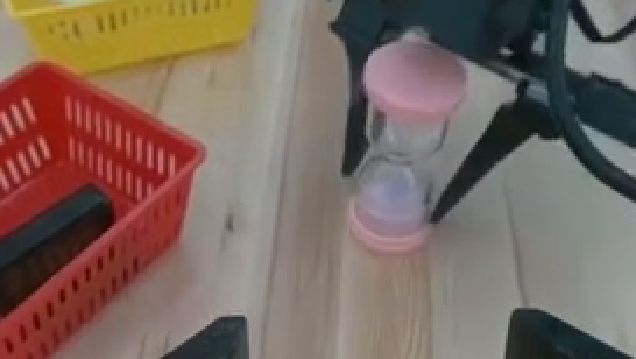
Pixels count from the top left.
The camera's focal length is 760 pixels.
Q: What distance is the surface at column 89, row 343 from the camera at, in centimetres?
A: About 34 cm
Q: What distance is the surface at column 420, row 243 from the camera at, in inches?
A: About 15 in
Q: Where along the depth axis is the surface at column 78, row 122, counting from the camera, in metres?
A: About 0.39 m
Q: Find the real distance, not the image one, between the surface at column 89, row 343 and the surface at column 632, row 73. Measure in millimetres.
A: About 371 mm
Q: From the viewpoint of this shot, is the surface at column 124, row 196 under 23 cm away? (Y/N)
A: N
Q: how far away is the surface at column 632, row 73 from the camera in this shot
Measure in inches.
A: About 19 in
